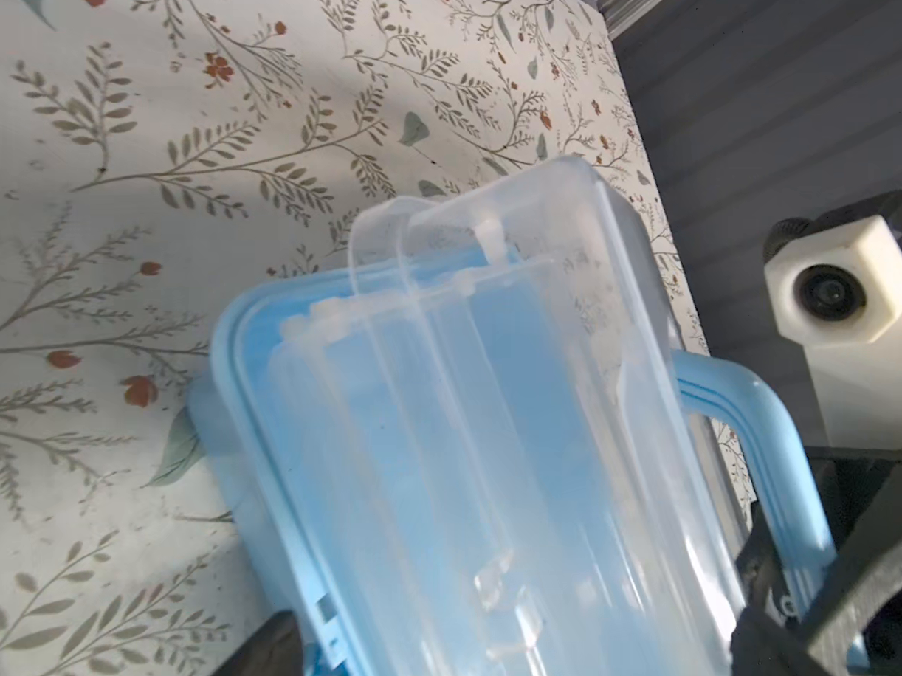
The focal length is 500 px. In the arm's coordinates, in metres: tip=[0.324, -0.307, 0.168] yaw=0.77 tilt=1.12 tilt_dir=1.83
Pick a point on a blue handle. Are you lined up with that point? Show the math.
Blue handle: at (768, 437)
Going straight down, the gripper lands at: (345, 630)
Offset right in the picture ≈ 0.064 m
Offset up in the picture ≈ 0.043 m
Picture right, in the arm's axes = (cos(yaw), sin(yaw)) = (cos(0.77), sin(0.77)) = (0.718, 0.696)
Picture up, in the arm's axes = (-sin(yaw), cos(yaw)) = (-0.696, 0.718)
Move = offset right × picture right + offset up × picture up = 0.064 × (0.718, 0.696) + 0.043 × (-0.696, 0.718) = (0.016, 0.075) m
Target = tip + move = (0.324, -0.307) + (0.016, 0.075) = (0.340, -0.232) m
Distance to move = √(0.016² + 0.075²) = 0.077 m
Lined up (within 0.02 m)? 0.077 ≥ 0.02, so no
